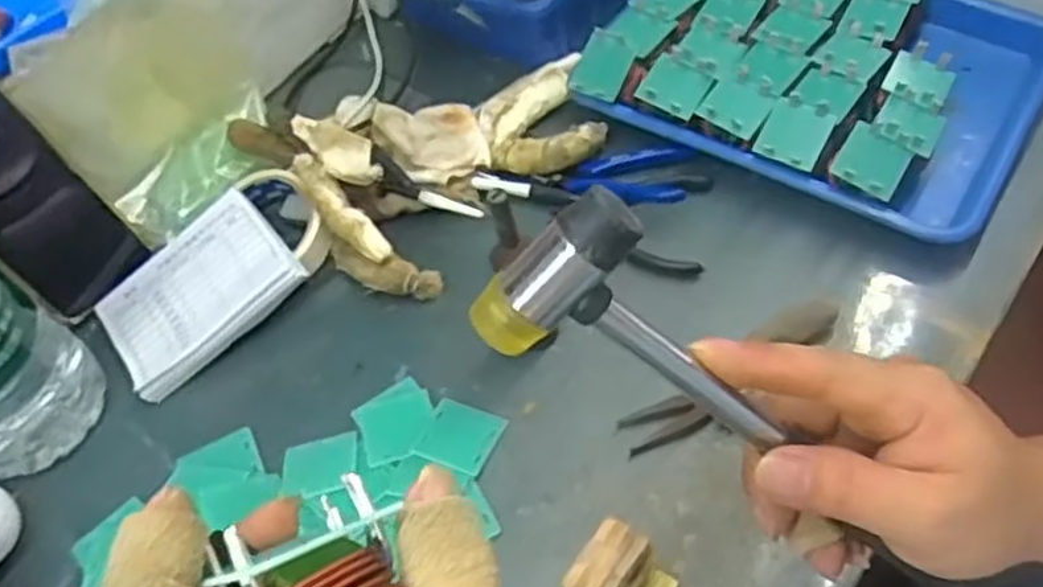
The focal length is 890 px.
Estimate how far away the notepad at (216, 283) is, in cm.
61.5
